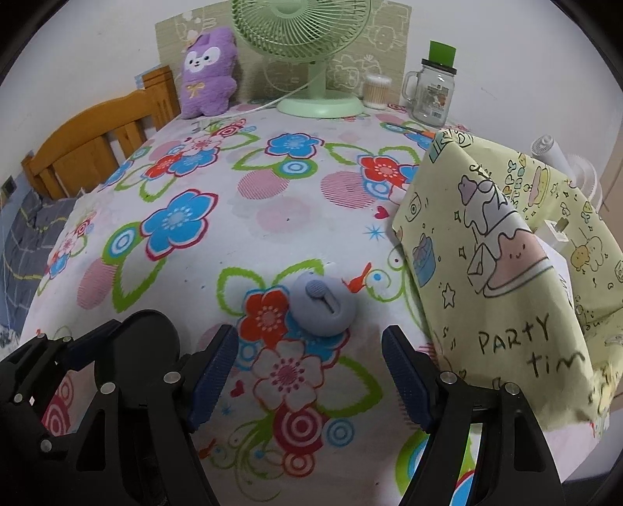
Need to know the nearer one: the purple plush at (208,74) or the point at (356,421). Tell me briefly. Should be the point at (356,421).
How far from the camera would you say the point at (154,192) is? Tell me briefly. Estimated at 23.5 centimeters.
Taking 20 centimeters as the threshold, is the cotton swab tub at (376,92) beyond it from the camera? yes
